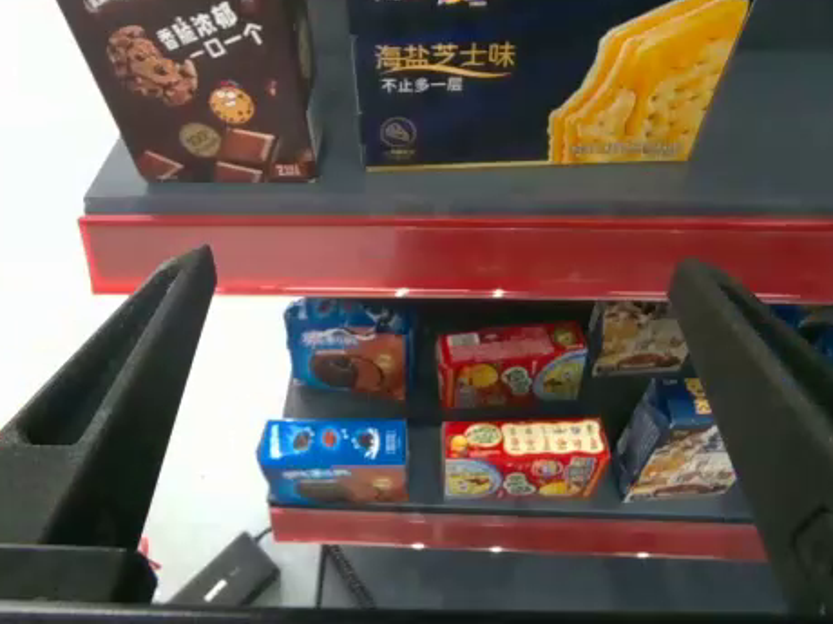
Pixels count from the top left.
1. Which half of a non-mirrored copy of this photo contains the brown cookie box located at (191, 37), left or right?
left
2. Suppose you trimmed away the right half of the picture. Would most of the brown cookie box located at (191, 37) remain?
yes
